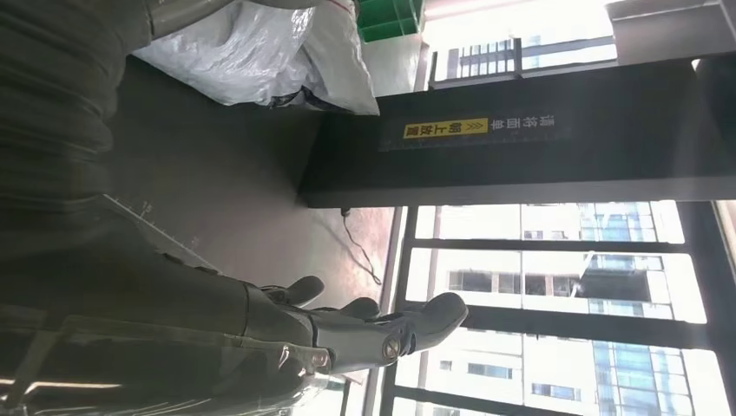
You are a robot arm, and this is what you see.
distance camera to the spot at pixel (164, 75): 26.4 centimetres
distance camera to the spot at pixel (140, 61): 24.6 centimetres
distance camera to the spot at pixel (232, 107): 32.7 centimetres
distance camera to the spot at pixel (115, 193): 23.3 centimetres
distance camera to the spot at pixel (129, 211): 24.2 centimetres
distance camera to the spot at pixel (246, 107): 34.4 centimetres
